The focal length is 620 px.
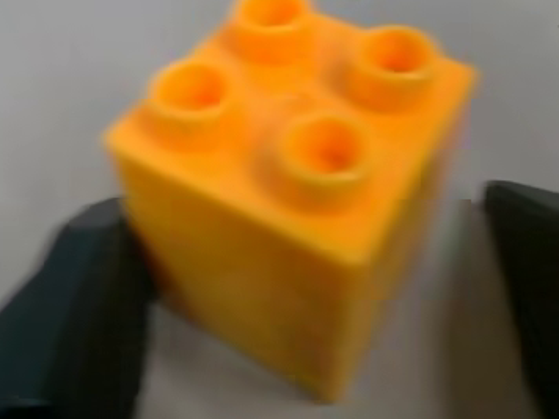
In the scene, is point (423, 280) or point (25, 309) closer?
point (25, 309)

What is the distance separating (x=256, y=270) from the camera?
0.247 feet

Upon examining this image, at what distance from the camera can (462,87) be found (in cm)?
7.9

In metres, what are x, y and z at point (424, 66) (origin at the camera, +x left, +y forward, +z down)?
(-0.018, 0.076, -0.018)

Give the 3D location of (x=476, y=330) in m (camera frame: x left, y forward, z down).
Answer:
(-0.029, 0.092, 0.018)

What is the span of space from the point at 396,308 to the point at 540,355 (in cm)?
2.1

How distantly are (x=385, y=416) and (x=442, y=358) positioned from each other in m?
0.012

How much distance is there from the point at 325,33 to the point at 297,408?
52 millimetres

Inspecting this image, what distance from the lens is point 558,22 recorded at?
0.127 m

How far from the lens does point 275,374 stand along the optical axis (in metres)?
0.090

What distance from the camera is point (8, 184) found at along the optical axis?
109mm

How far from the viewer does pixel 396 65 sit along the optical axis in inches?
3.14

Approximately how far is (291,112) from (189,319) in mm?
36

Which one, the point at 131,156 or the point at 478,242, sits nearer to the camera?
the point at 131,156

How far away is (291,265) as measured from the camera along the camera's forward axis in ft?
0.229

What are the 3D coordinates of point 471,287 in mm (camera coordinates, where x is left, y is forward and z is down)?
(-29, 96, 12)

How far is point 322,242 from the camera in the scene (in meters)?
0.064

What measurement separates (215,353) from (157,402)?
0.41 inches

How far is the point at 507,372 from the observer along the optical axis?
0.290ft
